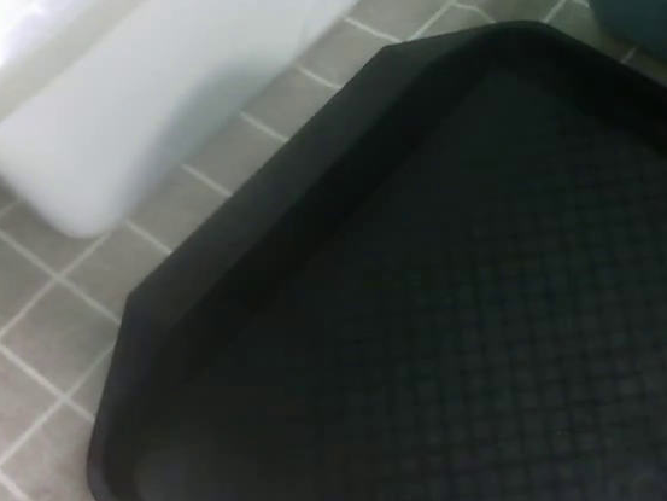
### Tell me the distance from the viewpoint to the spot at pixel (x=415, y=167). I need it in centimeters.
51.8 centimeters, roughly.

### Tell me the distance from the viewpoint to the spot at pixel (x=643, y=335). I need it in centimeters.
45.2 centimeters, roughly.

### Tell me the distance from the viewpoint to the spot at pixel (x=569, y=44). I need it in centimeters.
52.6 centimeters, roughly.

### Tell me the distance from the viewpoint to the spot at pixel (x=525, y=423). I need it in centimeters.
44.4 centimeters, roughly.

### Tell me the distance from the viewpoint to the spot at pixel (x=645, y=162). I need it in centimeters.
49.6 centimeters, roughly.

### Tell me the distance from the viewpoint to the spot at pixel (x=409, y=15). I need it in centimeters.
56.9 centimeters, roughly.

